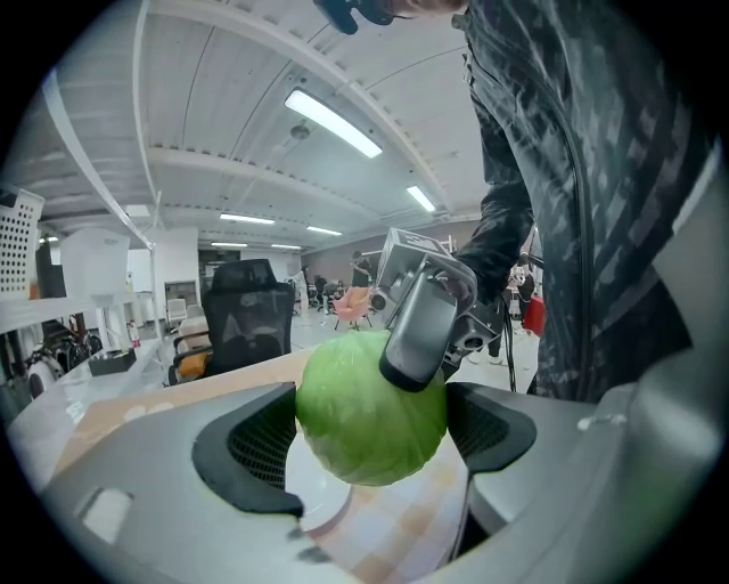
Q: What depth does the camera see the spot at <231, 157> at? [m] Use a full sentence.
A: The distance from the camera to the spot at <231, 157> comes out to 1.69 meters.
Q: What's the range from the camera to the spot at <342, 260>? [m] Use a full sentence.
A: The spot at <342, 260> sits 4.55 meters from the camera.
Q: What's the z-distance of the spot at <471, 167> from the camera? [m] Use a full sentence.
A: From the viewpoint of this photo, the spot at <471, 167> is 2.15 meters away.
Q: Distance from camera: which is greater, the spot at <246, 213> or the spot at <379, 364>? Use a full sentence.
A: Out of the spot at <246, 213> and the spot at <379, 364>, the one further from the camera is the spot at <246, 213>.
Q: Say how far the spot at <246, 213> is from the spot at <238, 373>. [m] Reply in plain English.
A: Straight-line distance, the spot at <246, 213> to the spot at <238, 373>: 4.39 meters.
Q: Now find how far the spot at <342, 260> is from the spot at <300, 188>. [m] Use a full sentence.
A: The spot at <342, 260> lies at a distance from the spot at <300, 188> of about 2.20 meters.
